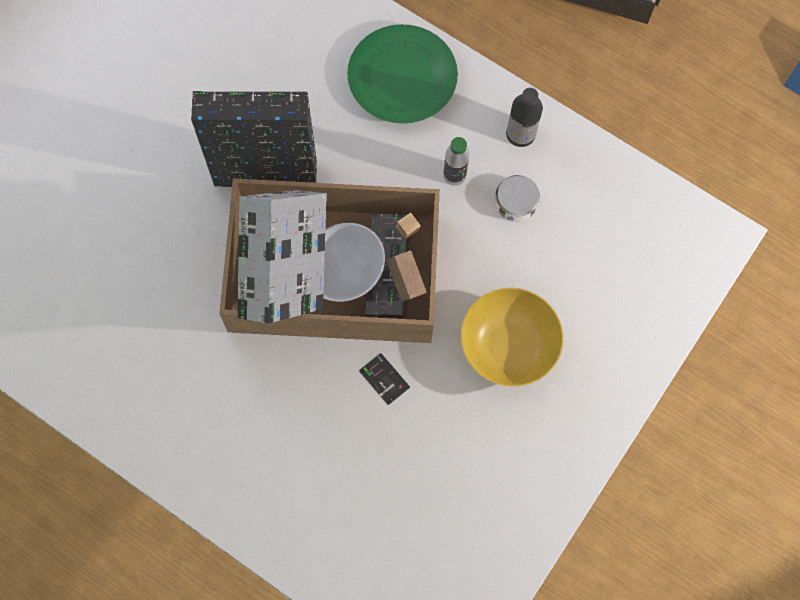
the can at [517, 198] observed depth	2.30 metres
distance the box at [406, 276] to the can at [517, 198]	0.31 metres
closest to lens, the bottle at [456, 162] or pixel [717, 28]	The bottle at [456, 162]
